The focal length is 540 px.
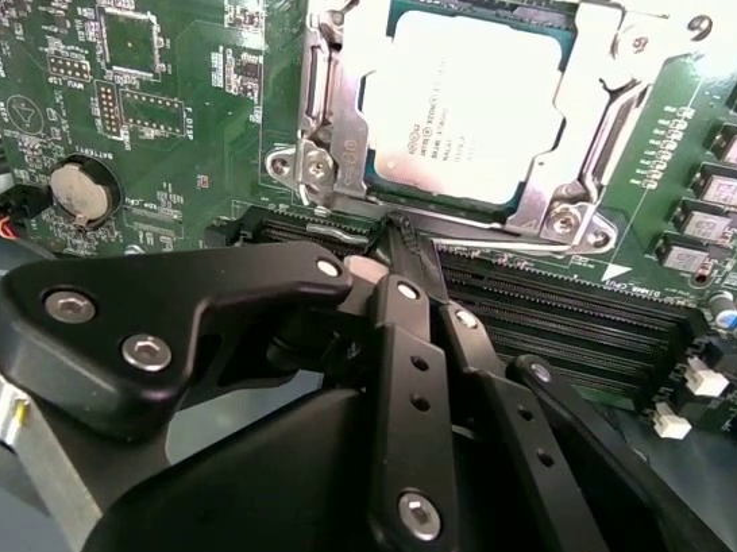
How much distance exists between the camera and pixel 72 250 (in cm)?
19.8

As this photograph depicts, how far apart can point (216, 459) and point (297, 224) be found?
0.107m

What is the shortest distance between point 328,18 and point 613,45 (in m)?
0.067

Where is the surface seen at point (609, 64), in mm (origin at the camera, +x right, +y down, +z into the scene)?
(56, -49, 124)

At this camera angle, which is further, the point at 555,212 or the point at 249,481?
the point at 555,212

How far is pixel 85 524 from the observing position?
0.204 feet

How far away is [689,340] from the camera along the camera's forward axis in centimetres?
15.2

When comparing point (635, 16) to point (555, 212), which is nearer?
point (635, 16)

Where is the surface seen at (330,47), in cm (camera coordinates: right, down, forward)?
(-1.0, -5.7, 13.4)

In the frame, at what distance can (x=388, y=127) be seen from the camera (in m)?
0.140

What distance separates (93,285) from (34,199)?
0.126 metres

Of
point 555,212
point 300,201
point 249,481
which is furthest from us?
point 300,201

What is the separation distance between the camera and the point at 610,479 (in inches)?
3.89

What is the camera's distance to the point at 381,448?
0.237 ft

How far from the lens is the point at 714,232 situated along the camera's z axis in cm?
14.0

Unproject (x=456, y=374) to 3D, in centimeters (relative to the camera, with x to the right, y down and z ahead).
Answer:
(1.8, 2.0, 11.0)

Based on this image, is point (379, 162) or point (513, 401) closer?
point (513, 401)

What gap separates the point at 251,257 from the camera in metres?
0.103

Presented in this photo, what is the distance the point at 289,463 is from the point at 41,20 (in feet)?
0.491

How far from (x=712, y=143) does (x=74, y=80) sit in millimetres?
178

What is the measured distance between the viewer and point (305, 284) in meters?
0.104

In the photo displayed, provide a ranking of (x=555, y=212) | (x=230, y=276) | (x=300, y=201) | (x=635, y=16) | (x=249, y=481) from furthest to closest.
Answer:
(x=300, y=201), (x=555, y=212), (x=635, y=16), (x=230, y=276), (x=249, y=481)

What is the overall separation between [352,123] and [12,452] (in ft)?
0.345
